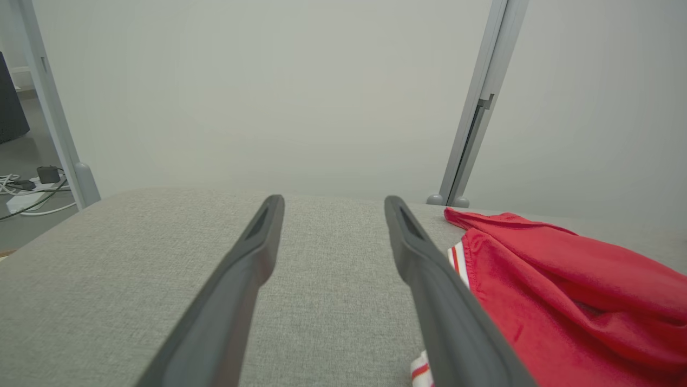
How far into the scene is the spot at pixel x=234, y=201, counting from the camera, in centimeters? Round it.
That's 38 centimeters.
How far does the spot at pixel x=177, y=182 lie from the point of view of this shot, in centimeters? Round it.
It's 72 centimeters away.
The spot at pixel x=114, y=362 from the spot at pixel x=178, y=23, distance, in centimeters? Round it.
61 centimeters
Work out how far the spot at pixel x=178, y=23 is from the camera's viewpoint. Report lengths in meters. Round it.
About 0.52 meters.
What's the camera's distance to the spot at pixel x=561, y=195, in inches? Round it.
Estimated at 27 inches.
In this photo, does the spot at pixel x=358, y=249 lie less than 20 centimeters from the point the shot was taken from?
No
